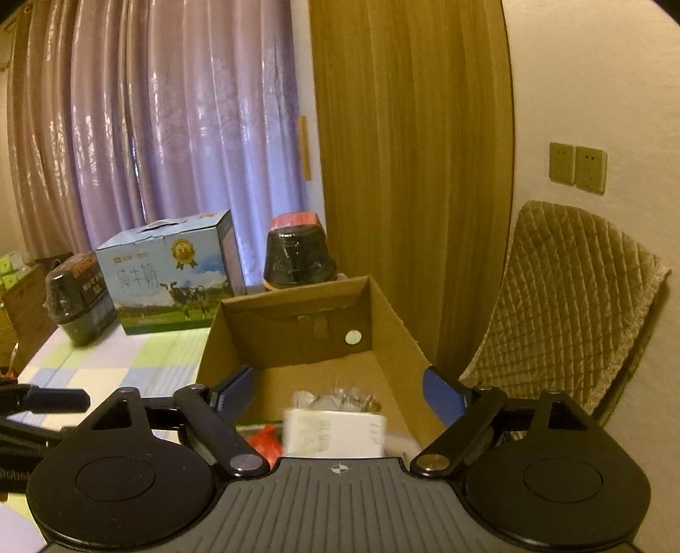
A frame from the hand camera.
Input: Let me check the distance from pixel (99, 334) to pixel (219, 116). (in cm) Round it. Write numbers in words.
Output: one hundred ten centimetres
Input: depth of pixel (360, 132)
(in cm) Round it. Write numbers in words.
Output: sixty-two centimetres
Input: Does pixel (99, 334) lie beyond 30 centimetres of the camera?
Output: yes
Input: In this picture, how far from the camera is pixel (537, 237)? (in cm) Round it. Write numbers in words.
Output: sixty centimetres
